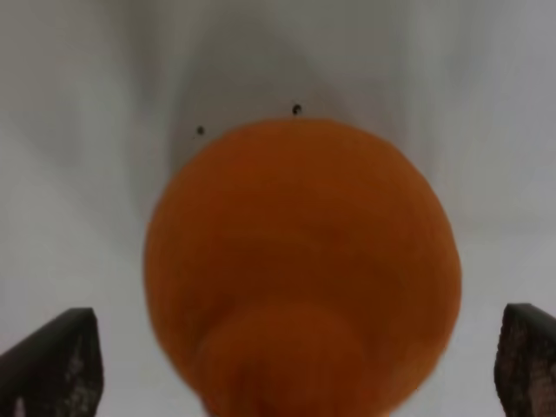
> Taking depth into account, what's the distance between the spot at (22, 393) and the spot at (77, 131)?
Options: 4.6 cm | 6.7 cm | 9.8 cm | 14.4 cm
9.8 cm
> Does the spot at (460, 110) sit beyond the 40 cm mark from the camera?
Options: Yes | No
No
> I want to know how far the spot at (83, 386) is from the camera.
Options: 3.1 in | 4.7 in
4.7 in
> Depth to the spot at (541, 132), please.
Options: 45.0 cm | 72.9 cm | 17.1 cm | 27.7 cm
17.1 cm
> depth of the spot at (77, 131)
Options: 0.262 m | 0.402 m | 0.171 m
0.171 m
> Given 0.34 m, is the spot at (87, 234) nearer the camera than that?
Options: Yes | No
Yes
